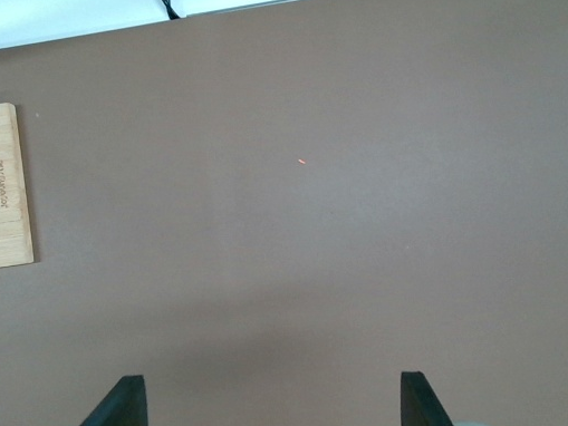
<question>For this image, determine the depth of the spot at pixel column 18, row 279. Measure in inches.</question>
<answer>25.6 inches</answer>
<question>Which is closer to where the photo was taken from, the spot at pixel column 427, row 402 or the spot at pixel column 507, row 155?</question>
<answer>the spot at pixel column 427, row 402</answer>
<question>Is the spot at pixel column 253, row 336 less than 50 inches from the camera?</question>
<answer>yes</answer>
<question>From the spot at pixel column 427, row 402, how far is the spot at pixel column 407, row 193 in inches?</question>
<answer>20.3 inches</answer>
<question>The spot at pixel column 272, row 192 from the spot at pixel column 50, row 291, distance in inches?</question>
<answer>14.2 inches</answer>
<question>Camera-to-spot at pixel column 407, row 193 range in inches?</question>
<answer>24.1 inches</answer>
